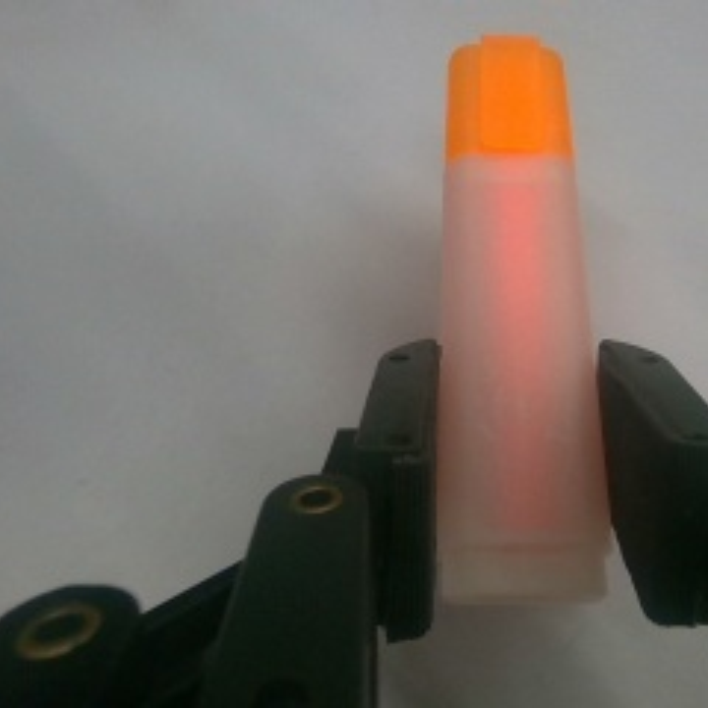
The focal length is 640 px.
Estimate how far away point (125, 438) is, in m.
0.14
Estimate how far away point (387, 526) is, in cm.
7.1
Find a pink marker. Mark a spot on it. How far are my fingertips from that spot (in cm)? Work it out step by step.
Where the fingertips would meet: at (499, 391), depth: about 11.2 cm
Pink marker: at (517, 367), depth: about 8.9 cm
Forward = object depth - fingertip depth = 8.9 - 11.2 = -2.3 cm
Right of the fingertips: about 0.1 cm
Down from the fingertips: about -0.5 cm
Total distance = sqrt(forward^2 + right^2 + down^2) = sqrt((-2.3)^2 + 0.1^2 + (-0.5)^2) = 2.4 cm
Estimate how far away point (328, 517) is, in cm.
6.4
